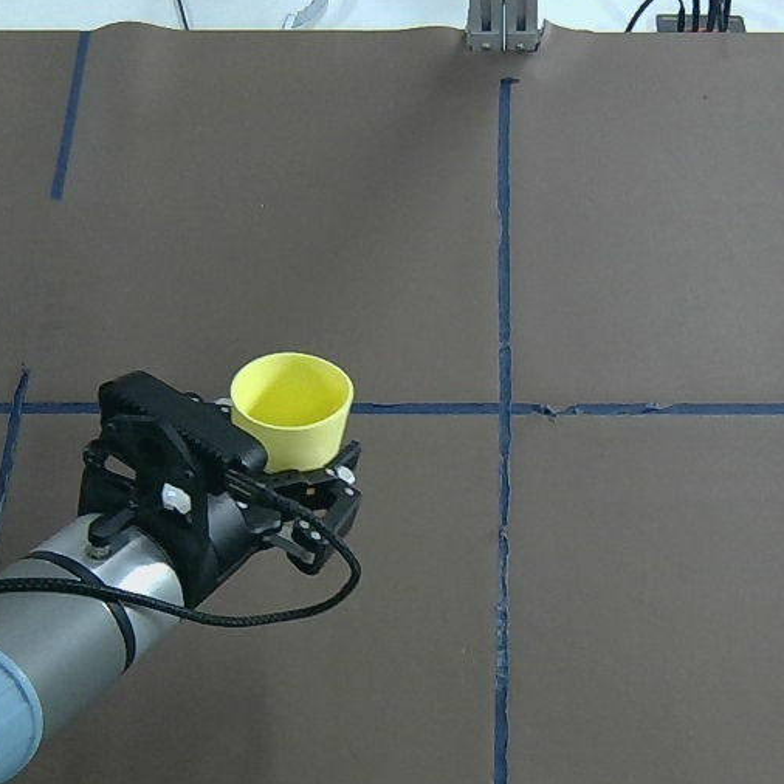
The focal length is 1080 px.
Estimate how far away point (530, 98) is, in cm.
101.5
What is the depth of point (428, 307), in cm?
93.2
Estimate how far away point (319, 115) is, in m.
1.002
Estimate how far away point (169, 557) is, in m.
0.560
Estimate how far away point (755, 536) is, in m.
0.858
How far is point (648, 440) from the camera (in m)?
0.888
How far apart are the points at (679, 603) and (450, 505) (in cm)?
19.7
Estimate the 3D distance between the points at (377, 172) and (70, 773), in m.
0.570
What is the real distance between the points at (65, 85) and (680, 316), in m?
0.617
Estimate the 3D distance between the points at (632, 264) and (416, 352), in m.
0.206
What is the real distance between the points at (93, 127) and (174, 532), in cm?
60.0
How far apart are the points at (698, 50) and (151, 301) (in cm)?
56.2
